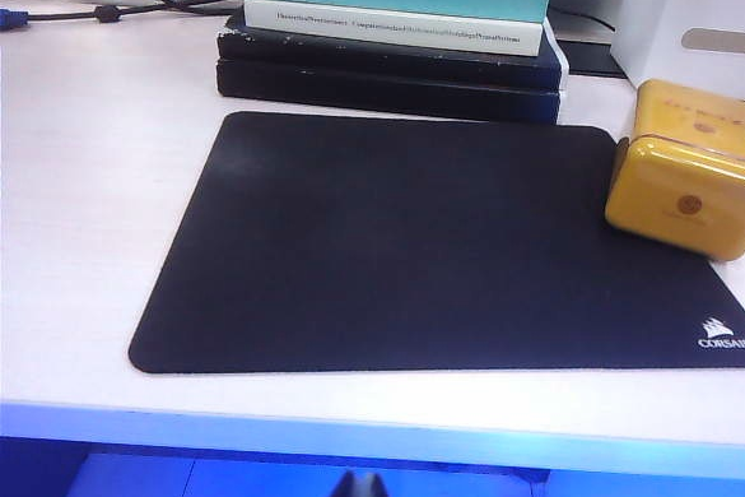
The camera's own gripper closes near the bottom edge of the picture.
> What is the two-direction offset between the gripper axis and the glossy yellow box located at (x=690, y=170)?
right 16.2 cm / down 4.1 cm
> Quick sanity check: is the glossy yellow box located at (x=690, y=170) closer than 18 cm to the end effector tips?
no
